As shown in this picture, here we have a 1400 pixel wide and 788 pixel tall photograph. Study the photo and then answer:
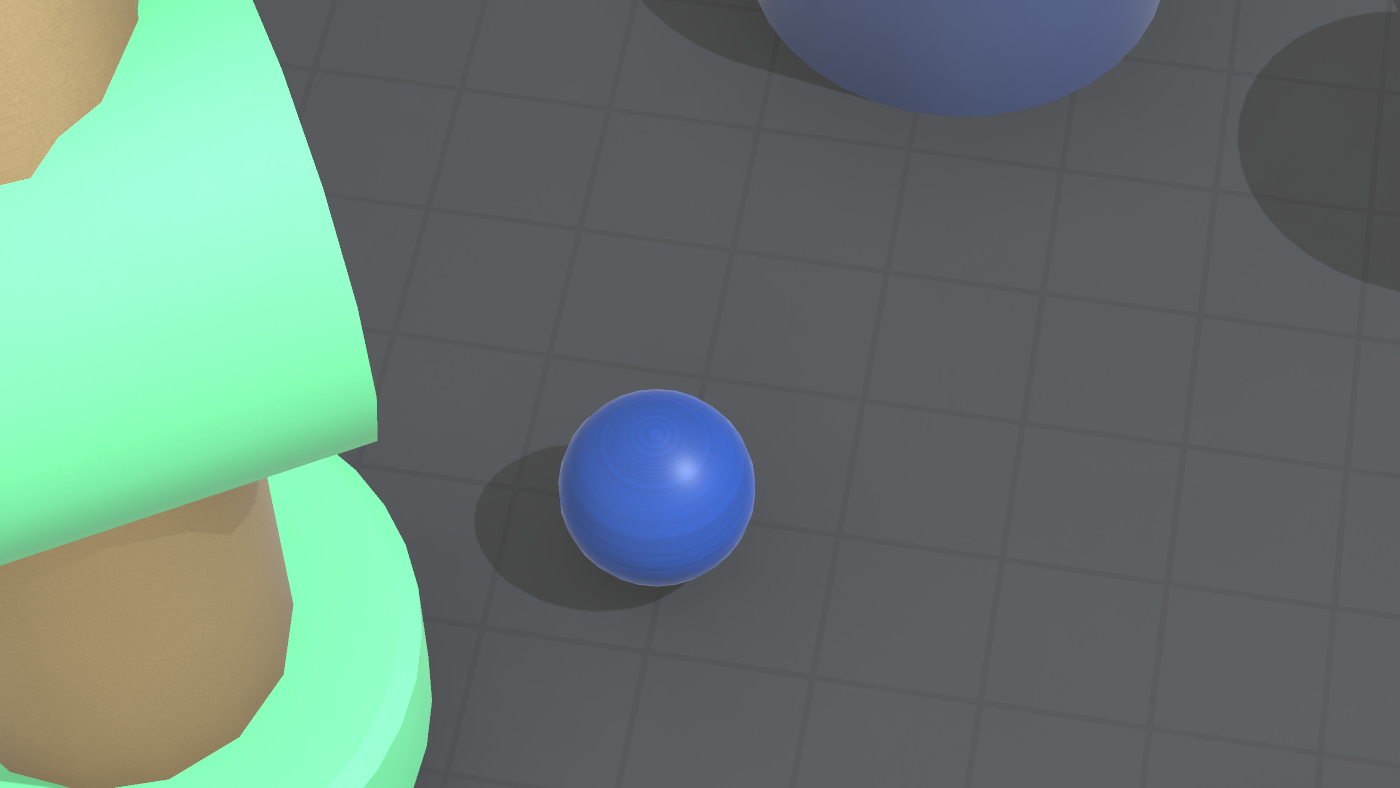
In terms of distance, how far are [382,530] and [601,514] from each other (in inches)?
1.71

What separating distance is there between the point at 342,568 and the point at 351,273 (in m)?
0.102

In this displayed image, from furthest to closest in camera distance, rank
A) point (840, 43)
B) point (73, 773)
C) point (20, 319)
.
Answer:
point (840, 43), point (73, 773), point (20, 319)

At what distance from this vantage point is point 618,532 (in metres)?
0.705

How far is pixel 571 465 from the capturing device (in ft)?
2.338

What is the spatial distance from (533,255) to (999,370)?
0.345ft

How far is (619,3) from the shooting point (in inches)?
32.23

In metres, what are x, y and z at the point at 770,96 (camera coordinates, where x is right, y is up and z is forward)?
(0.016, 0.067, 0.803)

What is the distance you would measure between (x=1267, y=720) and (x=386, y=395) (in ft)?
0.646

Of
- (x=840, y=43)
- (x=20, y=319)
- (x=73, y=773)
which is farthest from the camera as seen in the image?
(x=840, y=43)

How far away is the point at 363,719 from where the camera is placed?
67.6 cm

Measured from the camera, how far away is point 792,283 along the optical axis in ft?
2.540

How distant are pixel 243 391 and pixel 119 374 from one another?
0.069 feet

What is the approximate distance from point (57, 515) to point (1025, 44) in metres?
0.289

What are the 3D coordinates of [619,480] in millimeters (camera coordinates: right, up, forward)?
(-16, -17, 703)

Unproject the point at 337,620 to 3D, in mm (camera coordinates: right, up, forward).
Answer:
(-70, -44, 688)

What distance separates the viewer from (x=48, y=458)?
559 mm

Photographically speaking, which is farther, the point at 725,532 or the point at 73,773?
the point at 725,532

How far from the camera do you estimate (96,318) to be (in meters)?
0.551

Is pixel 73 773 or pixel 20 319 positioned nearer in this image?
pixel 20 319

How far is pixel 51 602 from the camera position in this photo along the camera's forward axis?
0.611 metres

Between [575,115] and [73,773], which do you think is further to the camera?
[575,115]

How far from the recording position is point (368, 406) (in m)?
0.579
